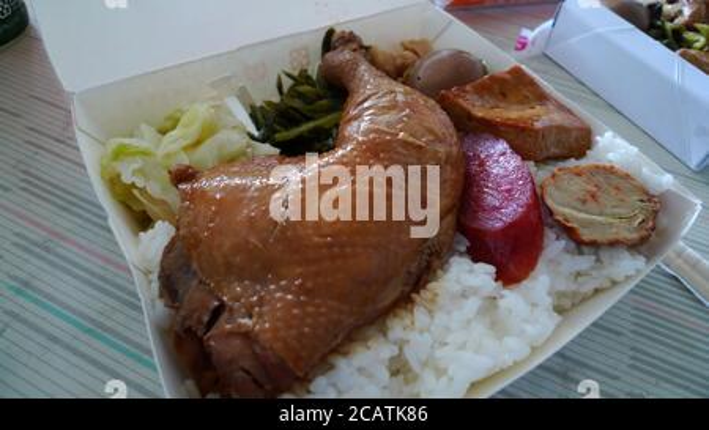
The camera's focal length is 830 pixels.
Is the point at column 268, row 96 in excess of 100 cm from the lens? No.
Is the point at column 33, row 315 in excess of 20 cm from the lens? Yes.
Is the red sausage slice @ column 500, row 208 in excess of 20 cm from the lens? Yes.
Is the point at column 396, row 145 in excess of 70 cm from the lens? No.
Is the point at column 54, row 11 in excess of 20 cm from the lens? Yes.
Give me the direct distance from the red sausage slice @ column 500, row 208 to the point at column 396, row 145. 5.0 cm.
